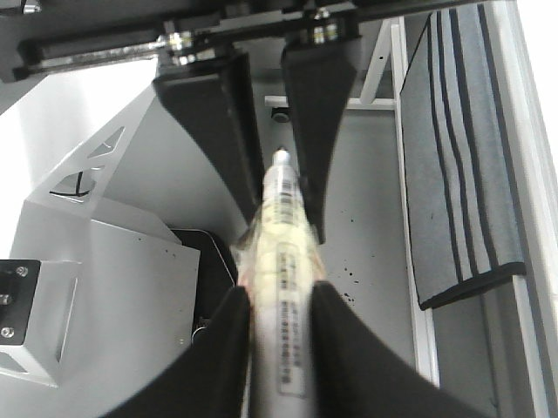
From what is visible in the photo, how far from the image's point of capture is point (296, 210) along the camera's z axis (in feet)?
0.435

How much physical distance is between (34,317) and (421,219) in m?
0.497

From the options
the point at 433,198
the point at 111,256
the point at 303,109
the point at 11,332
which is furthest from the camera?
the point at 111,256

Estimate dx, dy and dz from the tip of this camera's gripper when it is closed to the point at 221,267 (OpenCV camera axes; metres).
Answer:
(-0.145, 0.128, 0.883)

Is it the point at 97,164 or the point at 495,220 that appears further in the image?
the point at 97,164

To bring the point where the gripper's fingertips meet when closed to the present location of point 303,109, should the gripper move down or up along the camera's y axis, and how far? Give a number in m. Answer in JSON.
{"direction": "up", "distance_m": 0.059}

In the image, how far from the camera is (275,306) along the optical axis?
10.2cm

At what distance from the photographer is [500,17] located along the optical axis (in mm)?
364

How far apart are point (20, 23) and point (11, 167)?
1.463ft

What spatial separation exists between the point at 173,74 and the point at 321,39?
0.140 feet

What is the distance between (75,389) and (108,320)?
0.327 ft

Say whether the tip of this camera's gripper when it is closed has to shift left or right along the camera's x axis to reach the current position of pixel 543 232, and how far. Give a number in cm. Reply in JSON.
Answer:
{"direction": "right", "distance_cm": 17.8}

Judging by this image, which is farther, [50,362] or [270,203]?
[50,362]

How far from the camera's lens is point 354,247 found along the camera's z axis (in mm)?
1126

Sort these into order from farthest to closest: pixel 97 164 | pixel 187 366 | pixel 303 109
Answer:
pixel 97 164, pixel 303 109, pixel 187 366

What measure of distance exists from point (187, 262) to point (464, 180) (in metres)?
0.584

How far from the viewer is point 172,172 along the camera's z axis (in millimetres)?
1207

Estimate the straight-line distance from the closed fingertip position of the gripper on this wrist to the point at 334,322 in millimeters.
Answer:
27

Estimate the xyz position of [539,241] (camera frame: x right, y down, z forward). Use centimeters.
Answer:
(17.8, 2.9, 29.9)

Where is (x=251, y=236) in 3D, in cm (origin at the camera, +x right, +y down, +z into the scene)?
(-1.0, 1.2, 13.5)

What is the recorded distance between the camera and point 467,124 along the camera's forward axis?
1.583ft

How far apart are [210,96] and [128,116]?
0.389 metres

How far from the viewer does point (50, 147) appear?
1.596 feet

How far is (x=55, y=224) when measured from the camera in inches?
21.22

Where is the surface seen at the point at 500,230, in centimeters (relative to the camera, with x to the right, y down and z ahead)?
(21.1, 3.0, 41.6)

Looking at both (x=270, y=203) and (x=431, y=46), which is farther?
(x=431, y=46)

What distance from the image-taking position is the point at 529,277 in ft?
1.241
